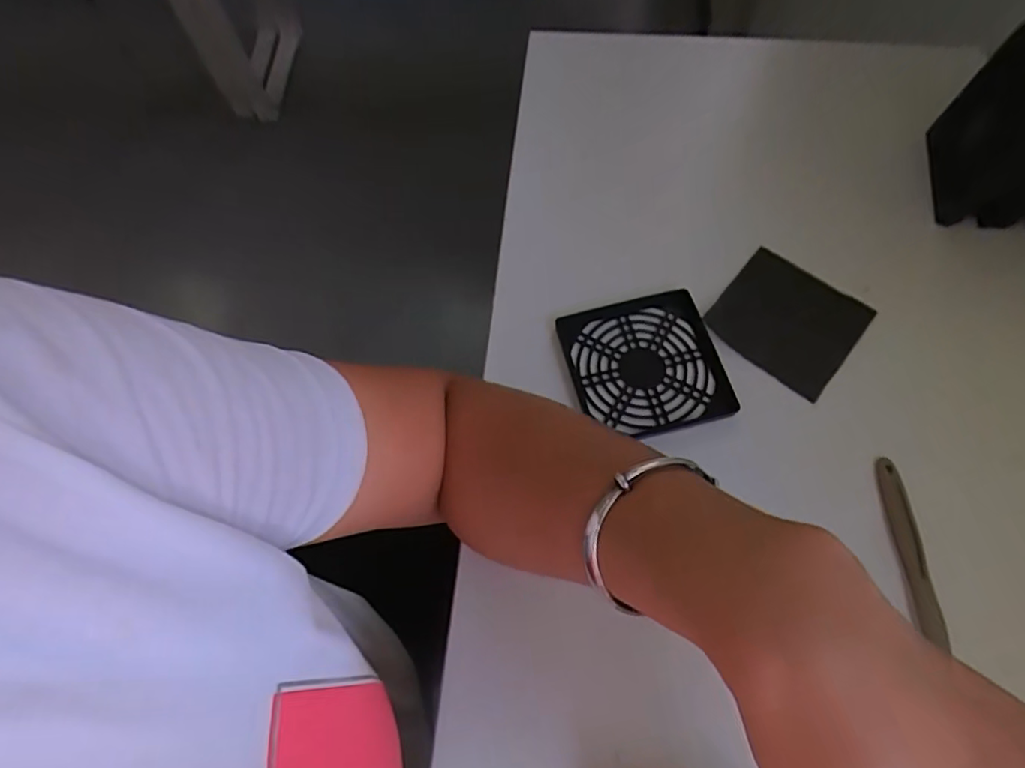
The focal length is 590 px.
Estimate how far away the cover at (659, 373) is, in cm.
40.4
